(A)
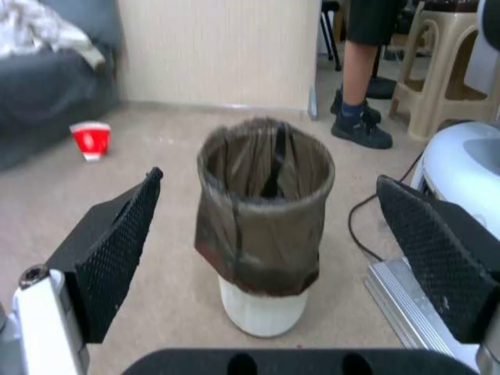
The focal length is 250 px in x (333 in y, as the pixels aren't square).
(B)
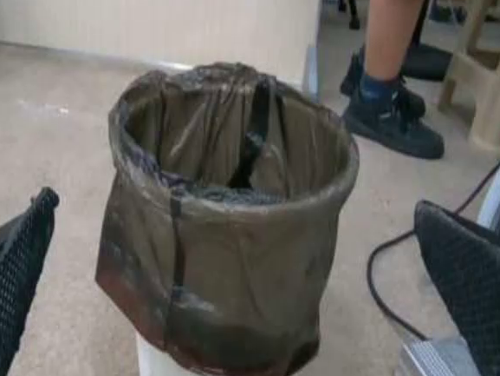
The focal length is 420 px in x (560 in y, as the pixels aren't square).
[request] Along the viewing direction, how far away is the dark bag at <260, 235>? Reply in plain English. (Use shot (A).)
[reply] I'd say 381 millimetres.
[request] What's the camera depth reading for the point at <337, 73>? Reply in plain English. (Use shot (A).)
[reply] It's 2156 millimetres away.
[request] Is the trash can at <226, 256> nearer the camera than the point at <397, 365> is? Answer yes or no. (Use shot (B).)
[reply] Yes.
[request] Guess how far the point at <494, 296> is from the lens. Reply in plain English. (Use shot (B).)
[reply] The point at <494, 296> sits about 96 millimetres away.
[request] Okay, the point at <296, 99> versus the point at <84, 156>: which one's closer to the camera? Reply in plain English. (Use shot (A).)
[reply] Pretty sure it's the point at <84, 156>.
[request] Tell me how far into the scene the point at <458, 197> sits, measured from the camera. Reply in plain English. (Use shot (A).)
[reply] 517 millimetres from the camera.
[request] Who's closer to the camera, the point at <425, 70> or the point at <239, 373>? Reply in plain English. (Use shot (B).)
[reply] the point at <239, 373>
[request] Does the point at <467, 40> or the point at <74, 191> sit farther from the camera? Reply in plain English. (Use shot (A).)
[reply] The point at <467, 40> is the more distant one.
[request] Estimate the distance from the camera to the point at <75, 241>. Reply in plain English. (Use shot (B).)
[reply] 698 millimetres, roughly.
